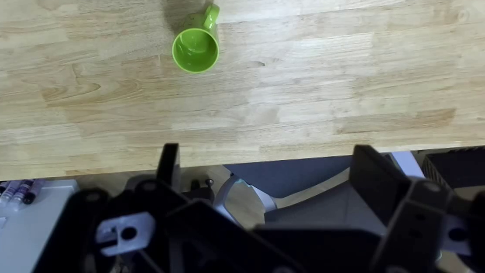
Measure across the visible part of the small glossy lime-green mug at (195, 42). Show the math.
True span ≈ 11.8 cm
Opposite edges: (195, 13), (195, 72)
Span in pixels = 72 − 13 = 59 px
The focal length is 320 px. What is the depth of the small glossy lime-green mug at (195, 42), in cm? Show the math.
Distance from the camera = focal length × true span / span in pixels = 320 × 11.8 / 59 = 64.0 cm
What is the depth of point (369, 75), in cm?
69.8
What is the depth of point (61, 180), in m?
1.909
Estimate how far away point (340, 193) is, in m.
1.193
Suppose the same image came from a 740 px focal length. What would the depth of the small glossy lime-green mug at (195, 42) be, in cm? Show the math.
Distance from the camera = focal length × true span / span in pixels = 740 × 11.8 / 59 = 148.0 cm
